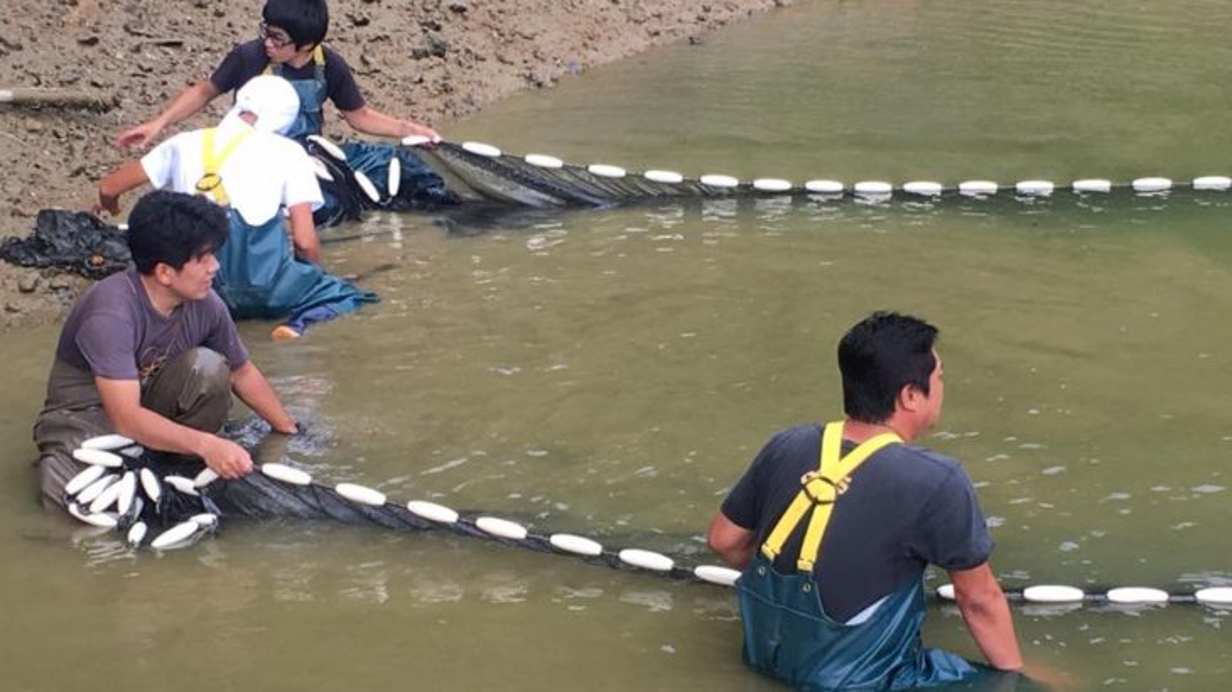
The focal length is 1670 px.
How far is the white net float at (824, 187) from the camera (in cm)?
943.0
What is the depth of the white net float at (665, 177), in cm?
939.8
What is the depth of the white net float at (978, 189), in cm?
939.1
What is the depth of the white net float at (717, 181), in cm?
944.5
